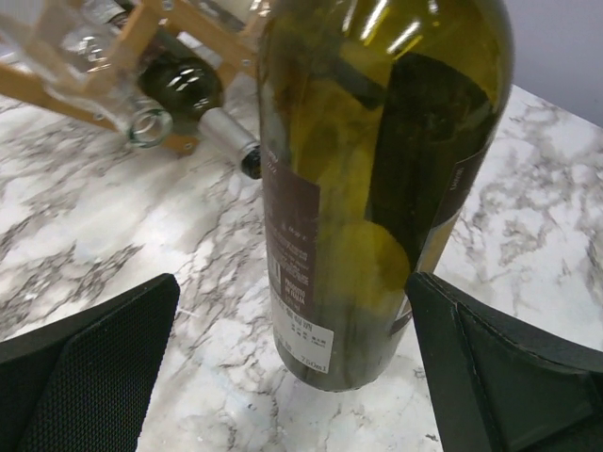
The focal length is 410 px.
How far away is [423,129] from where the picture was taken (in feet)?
0.339

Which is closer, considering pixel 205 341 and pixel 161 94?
pixel 205 341

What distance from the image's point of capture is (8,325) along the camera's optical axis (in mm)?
312

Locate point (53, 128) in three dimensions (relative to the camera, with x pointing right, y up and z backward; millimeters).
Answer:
(-268, 105, -446)

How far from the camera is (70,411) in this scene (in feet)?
0.272

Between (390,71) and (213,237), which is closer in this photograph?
(390,71)

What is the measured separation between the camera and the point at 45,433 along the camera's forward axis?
0.075 metres

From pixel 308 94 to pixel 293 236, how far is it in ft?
0.164

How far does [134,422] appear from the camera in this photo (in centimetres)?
11.3

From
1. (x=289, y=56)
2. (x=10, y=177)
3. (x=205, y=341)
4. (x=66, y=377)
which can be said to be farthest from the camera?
(x=10, y=177)

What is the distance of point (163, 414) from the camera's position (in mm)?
285

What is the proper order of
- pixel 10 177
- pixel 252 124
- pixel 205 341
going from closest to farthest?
pixel 205 341 < pixel 10 177 < pixel 252 124

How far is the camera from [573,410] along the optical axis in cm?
6.0

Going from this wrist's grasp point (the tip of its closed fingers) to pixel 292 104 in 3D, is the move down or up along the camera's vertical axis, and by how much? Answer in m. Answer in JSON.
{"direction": "up", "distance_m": 0.053}

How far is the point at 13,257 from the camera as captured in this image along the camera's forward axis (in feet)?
1.139

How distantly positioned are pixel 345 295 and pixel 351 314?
0.041 ft

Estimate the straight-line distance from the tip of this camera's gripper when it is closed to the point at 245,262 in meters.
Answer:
0.224

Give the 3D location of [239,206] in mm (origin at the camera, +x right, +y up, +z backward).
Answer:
(-61, 19, -406)

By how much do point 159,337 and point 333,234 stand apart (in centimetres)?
6.5

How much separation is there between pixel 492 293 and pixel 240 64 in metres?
0.327

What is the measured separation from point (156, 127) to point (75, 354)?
7.96 inches

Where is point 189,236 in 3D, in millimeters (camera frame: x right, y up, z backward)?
(-102, -10, -378)

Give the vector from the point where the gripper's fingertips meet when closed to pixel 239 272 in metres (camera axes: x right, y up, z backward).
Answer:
(-0.051, -0.020, -0.212)

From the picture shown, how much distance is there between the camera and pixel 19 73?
0.282 metres

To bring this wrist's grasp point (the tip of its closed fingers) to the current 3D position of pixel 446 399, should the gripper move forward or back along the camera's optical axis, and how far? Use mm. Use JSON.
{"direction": "back", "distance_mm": 35}

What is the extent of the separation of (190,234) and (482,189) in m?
0.322

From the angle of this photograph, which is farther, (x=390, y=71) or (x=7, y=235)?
(x=7, y=235)
